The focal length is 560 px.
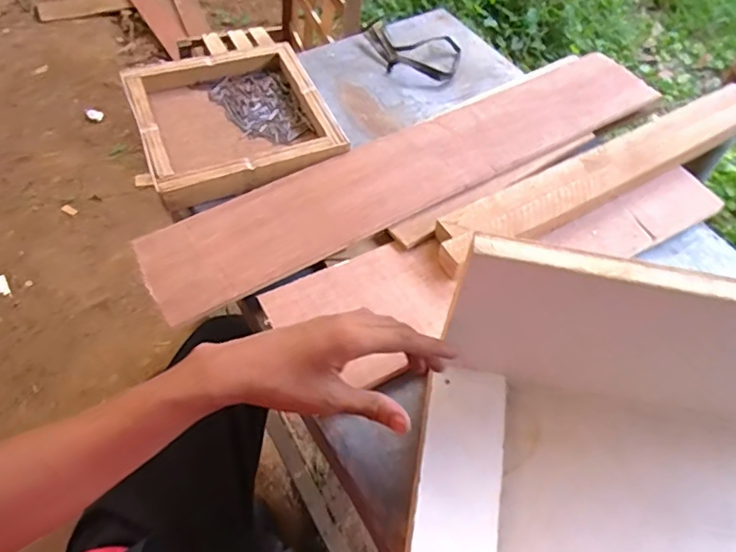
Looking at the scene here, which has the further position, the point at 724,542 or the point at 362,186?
the point at 362,186

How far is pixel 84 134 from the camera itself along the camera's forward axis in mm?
1671

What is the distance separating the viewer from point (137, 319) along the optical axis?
1.253m

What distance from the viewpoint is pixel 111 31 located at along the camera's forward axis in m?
2.024

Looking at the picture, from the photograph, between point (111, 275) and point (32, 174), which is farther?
point (32, 174)

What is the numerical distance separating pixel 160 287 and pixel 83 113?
1.411m

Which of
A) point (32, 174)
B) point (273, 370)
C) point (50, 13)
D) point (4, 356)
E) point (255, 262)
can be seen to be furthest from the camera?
point (50, 13)

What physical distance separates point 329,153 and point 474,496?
416mm

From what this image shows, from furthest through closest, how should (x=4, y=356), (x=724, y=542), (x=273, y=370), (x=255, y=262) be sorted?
1. (x=4, y=356)
2. (x=255, y=262)
3. (x=724, y=542)
4. (x=273, y=370)

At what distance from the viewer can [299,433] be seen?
3.613 ft

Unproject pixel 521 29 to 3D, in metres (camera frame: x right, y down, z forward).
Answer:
(0.543, -0.874, 1.933)

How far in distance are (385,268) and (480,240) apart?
20.4cm

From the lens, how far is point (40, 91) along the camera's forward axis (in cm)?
177.5

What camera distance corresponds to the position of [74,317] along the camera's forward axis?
1263mm

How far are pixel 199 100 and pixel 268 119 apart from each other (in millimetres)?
103

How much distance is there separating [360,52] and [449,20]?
6.99 inches

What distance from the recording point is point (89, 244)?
139.3 centimetres

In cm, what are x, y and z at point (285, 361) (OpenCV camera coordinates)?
(-5.7, 5.9, 39.0)

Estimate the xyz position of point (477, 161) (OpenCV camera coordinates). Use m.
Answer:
(0.133, -0.139, 0.666)

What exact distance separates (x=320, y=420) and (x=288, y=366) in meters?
0.136

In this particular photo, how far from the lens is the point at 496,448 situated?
46.4 cm

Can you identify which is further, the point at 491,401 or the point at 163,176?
the point at 163,176

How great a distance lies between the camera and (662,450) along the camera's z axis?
492mm
